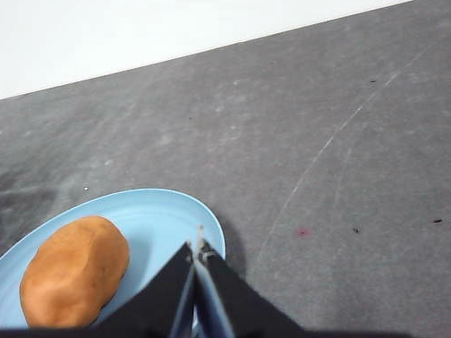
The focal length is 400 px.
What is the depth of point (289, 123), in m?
0.44
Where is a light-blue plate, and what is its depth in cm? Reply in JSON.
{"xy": [157, 219], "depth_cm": 35.5}
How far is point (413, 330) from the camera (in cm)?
21.8
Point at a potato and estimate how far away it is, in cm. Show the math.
Position in the image: (75, 272)
Edge pixels: (37, 252), (110, 300)
Span in the image = √((110 - 37)² + (300 - 252)²) = 87 px
Real span ≈ 5.9 cm
Depth = focal length · real span / span in the image = 400 · 5.9 / 87 = 27.1 cm
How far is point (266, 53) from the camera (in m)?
0.65
